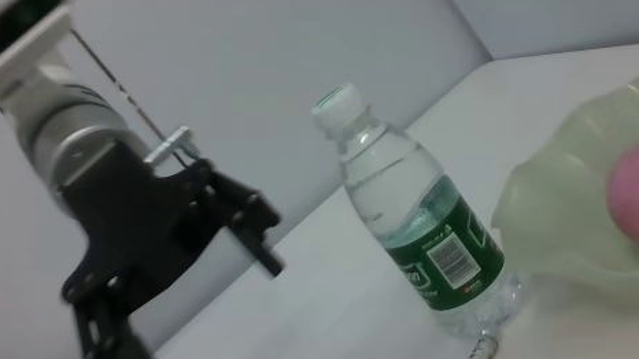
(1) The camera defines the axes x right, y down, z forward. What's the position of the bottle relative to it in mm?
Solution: (44, 21, 490)
